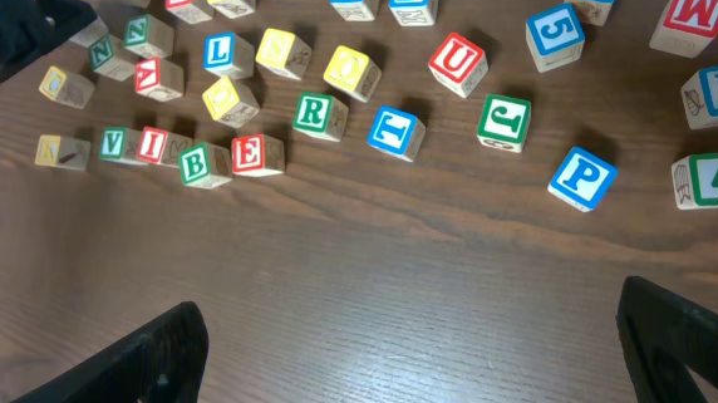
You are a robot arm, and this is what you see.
The red-faced cube at (458,64) and the yellow-topped cube at (230,101): which one is farther from the gripper's fingertips?
the yellow-topped cube
What horizontal direction, left or right, takes the yellow-topped cube at (230,101) to the yellow-faced cube at (353,74) in this picture?
right
In the photo, which way is toward the yellow-faced cube at (353,74) for the gripper, vertically speaking?
up
Moving forward 38 centimetres, would the gripper's fingertips stop short of the yellow-faced cube at (353,74)? Yes or no?
no
